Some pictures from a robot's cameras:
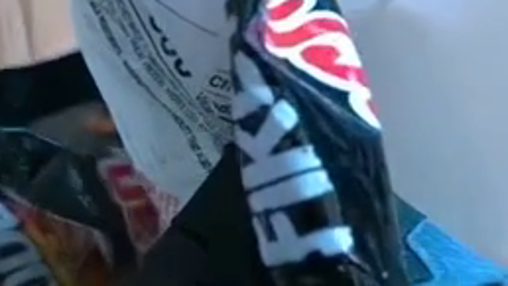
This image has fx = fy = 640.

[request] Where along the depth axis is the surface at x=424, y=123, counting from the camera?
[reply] About 215 mm
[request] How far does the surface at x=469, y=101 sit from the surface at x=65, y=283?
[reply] About 136 mm
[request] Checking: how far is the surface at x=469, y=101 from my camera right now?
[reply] About 209 mm
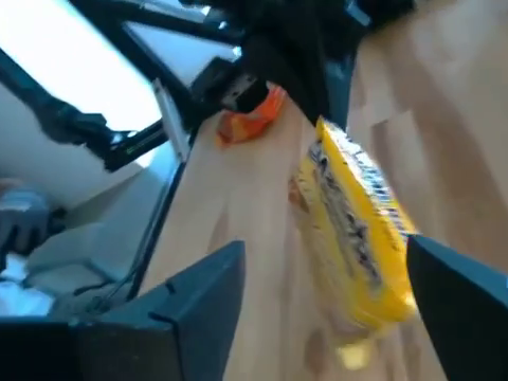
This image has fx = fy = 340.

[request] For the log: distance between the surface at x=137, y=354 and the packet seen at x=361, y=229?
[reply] About 143 mm
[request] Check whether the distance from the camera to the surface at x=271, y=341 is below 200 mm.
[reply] No
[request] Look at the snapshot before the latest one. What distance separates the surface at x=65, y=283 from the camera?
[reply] About 144 mm
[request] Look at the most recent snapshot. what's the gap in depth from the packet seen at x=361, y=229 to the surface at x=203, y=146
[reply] About 421 mm
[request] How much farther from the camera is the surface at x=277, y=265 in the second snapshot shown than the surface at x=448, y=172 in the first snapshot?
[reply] 101 mm
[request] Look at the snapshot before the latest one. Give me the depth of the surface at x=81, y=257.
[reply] About 142 mm
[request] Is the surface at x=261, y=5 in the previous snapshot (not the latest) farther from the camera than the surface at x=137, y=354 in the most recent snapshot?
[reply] Yes
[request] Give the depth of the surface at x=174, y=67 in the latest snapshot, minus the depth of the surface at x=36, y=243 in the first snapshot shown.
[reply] 453 mm
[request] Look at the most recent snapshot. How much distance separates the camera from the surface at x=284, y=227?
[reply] About 347 mm
